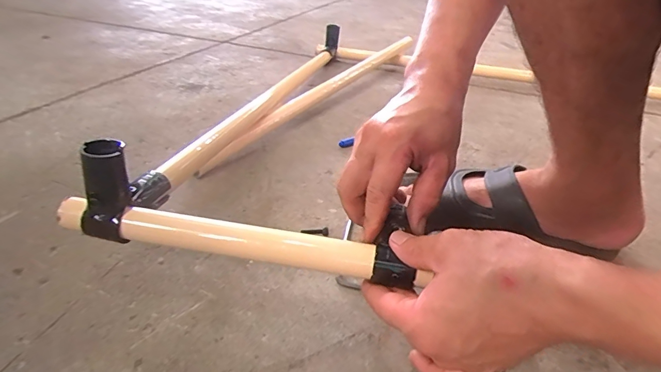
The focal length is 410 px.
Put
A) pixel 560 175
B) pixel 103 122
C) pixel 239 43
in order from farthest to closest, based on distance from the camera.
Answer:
1. pixel 239 43
2. pixel 103 122
3. pixel 560 175

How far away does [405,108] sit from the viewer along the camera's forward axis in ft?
1.133

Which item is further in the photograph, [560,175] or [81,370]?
[560,175]

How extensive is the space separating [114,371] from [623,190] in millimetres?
468

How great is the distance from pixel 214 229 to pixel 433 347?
0.648 feet

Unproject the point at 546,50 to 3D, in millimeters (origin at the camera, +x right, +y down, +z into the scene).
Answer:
(172, -108, 331)

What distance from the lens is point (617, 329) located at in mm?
200

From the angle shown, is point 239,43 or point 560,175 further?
point 239,43

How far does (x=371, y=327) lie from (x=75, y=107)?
0.709m

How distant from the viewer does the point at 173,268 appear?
411 mm

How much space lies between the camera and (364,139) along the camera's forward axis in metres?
0.344

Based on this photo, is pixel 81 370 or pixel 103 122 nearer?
pixel 81 370

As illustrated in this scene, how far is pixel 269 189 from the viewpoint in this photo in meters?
0.535

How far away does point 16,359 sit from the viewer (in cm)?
32.7

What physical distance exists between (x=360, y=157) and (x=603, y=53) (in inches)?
7.45

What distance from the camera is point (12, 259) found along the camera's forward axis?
41.8 centimetres

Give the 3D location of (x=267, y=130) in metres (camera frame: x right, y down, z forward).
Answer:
(-0.097, -0.085, 0.642)

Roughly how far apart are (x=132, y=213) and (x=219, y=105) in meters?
0.469

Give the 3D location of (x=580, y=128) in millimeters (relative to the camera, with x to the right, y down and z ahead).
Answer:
(219, -50, 363)

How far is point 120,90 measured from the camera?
85.3cm

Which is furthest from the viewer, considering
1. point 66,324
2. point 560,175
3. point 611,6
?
point 560,175

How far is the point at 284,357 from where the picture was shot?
0.333m

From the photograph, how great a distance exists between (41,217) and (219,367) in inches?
12.13
